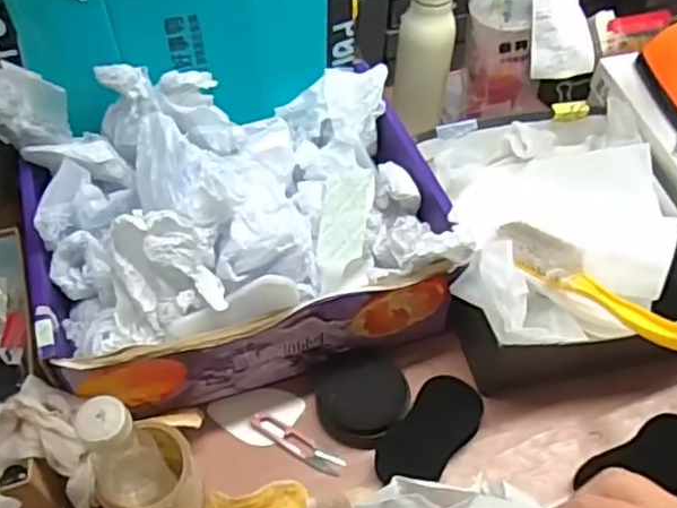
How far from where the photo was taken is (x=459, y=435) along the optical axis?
695mm

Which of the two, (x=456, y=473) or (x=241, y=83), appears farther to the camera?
(x=241, y=83)

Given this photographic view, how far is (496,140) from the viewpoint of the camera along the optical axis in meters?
0.880

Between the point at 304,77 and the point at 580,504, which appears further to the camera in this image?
the point at 304,77

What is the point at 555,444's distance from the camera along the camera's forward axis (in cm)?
70.6

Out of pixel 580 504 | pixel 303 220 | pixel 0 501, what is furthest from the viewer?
pixel 303 220

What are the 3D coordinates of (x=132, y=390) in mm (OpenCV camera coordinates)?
(-196, 130, 665)

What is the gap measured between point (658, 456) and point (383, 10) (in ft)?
2.060

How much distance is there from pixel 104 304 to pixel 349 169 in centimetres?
27.5

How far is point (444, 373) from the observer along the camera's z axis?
0.745 meters

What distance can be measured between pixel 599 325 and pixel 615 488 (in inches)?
15.31

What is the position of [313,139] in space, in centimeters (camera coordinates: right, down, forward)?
(-2.7, -12.2, 77.5)

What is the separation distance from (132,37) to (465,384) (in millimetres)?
475

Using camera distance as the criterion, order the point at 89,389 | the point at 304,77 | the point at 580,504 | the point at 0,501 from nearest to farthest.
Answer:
the point at 580,504
the point at 0,501
the point at 89,389
the point at 304,77

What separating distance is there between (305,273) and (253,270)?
0.052 meters

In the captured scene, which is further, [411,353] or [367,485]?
[411,353]

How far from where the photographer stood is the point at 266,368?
0.707 m

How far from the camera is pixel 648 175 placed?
80.5 centimetres

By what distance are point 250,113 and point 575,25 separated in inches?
15.12

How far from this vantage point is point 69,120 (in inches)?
28.77

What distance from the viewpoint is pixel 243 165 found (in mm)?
711

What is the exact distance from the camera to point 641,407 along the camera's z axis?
74.6 centimetres

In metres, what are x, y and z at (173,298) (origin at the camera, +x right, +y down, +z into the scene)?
(-0.151, 0.040, 0.644)
